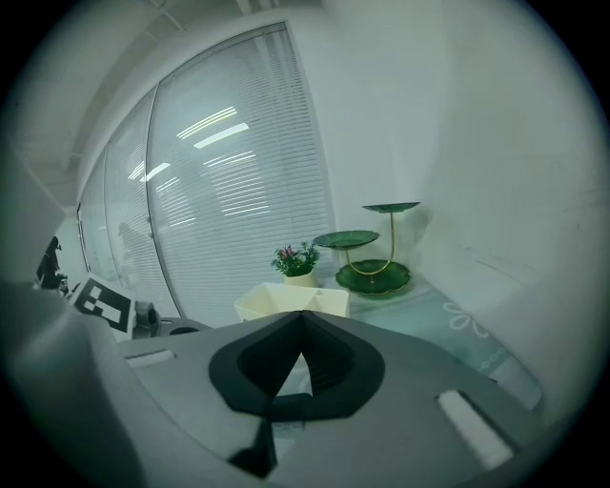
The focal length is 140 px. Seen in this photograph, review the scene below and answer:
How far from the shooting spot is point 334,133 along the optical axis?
486mm

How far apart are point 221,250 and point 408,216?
0.834 m

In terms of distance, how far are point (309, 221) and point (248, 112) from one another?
0.594 meters

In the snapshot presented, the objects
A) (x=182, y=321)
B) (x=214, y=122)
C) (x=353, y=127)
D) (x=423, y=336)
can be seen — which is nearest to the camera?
(x=182, y=321)

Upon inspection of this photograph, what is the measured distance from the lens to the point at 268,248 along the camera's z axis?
0.631 meters

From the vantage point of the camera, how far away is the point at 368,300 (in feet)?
1.281

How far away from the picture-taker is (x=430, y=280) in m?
0.376

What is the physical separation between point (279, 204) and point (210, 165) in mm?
411

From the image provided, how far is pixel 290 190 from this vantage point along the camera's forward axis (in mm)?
575

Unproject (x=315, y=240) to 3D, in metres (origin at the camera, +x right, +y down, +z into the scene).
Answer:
(0.035, -0.004, 0.455)

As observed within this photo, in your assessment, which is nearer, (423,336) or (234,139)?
(423,336)

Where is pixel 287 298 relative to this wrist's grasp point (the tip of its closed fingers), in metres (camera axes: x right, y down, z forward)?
(-0.038, 0.102, 0.268)

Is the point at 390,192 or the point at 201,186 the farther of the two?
the point at 201,186

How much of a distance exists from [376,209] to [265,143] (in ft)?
1.713

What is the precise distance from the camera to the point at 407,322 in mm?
270

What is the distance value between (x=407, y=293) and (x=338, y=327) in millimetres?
426

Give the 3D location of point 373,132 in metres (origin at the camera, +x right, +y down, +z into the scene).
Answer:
(0.278, -0.439, 0.466)

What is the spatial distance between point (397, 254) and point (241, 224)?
2.247ft

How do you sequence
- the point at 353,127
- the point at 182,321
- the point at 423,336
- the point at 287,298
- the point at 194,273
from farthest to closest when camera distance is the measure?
the point at 194,273
the point at 353,127
the point at 287,298
the point at 423,336
the point at 182,321

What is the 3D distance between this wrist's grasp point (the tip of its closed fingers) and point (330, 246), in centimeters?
28.0

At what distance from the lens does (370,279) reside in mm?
467

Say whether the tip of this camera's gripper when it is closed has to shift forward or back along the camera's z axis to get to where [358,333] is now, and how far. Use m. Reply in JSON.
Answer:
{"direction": "back", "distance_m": 0.036}

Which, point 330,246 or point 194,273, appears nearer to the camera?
point 330,246

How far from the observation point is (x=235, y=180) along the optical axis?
58.4 centimetres

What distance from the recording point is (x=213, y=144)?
55.5 cm

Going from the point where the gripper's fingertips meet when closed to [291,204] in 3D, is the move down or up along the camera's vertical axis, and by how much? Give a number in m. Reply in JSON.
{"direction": "up", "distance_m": 0.209}

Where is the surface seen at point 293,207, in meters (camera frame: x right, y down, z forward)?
(-0.045, -0.144, 0.588)
